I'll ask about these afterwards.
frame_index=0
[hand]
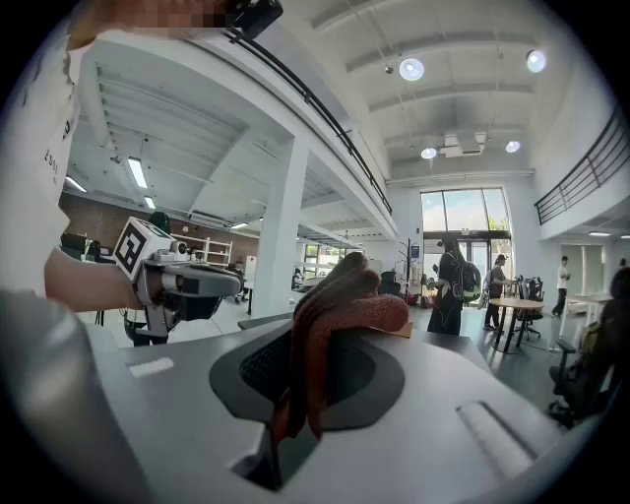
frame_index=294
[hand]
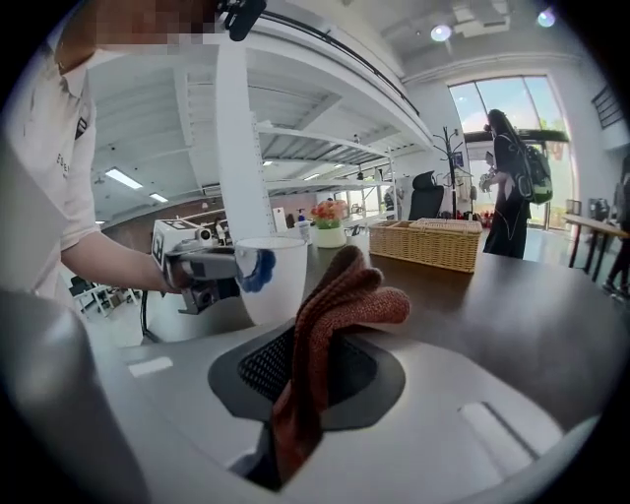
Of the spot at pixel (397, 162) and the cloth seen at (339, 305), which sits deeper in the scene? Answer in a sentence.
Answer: The spot at pixel (397, 162), it's more distant.
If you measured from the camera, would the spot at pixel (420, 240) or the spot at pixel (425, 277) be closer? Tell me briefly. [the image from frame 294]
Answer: Closer: the spot at pixel (425, 277)
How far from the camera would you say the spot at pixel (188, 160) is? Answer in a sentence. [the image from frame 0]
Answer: The camera is 6.7 feet from the spot at pixel (188, 160).
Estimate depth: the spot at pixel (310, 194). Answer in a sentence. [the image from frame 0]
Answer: I'd say 11.6 feet.
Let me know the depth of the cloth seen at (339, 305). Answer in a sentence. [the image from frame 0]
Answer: It's about 0.3 feet away.
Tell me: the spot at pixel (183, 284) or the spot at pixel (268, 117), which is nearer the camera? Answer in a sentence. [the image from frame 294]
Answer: The spot at pixel (183, 284) is nearer.
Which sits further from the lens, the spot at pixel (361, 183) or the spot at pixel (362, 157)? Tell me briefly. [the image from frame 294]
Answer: Farther: the spot at pixel (362, 157)
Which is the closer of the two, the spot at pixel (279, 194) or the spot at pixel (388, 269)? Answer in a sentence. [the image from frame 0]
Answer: The nearer one is the spot at pixel (279, 194).
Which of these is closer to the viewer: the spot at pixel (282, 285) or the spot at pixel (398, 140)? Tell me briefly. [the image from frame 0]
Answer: The spot at pixel (282, 285), by the look of it.
